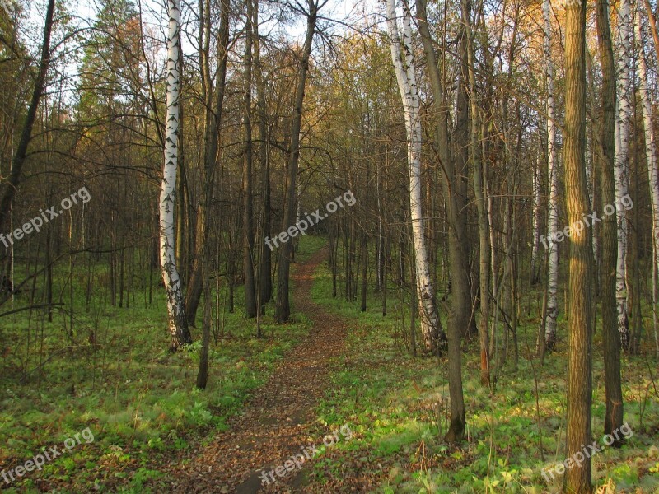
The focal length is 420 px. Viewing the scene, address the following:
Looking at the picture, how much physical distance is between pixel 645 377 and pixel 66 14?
12.3 meters

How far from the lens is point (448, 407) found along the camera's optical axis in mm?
5984

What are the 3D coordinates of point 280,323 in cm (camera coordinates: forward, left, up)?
(1470, 170, -268)

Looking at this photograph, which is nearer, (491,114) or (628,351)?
(491,114)

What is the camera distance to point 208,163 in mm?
7160

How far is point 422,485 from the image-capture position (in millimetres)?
4148

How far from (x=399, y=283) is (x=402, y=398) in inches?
110

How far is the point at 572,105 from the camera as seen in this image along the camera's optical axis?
326 cm

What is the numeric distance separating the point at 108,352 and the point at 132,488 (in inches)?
223

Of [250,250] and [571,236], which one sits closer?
[571,236]

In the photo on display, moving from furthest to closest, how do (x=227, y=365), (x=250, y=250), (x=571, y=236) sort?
(x=250, y=250)
(x=227, y=365)
(x=571, y=236)

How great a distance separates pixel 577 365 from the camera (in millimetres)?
3303

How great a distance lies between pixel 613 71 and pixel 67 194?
14329 mm

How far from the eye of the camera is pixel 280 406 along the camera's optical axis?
24.1ft

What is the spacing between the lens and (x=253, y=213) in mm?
16547

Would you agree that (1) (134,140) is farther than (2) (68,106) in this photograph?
Yes

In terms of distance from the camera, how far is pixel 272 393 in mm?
7961

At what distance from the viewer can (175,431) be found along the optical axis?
5855 mm

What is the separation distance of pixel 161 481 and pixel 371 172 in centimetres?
1417

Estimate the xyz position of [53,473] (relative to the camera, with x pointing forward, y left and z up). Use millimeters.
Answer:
(4469, 2911, -2389)

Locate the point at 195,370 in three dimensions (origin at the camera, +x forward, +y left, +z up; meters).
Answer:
(8.46, 2.68, -2.46)

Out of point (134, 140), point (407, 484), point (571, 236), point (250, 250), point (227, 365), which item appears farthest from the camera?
point (134, 140)

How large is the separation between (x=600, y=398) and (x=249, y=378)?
20.0ft
